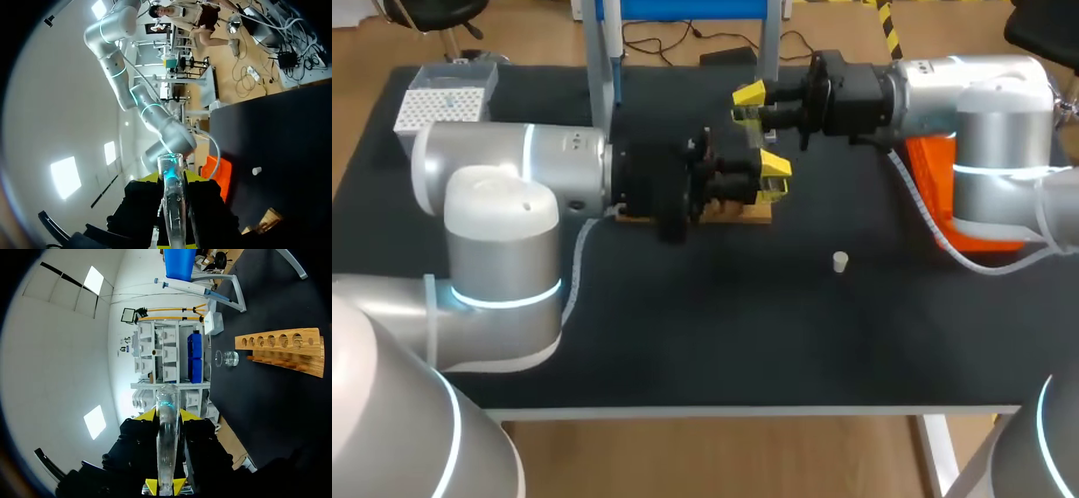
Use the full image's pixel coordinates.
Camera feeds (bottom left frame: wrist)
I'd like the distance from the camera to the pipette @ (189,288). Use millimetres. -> 234 mm
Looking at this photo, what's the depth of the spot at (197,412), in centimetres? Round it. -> 196 cm
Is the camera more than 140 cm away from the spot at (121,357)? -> yes
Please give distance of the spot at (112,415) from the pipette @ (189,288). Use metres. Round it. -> 3.09 m
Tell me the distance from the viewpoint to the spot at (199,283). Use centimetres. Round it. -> 199 cm
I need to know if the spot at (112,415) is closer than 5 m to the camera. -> yes
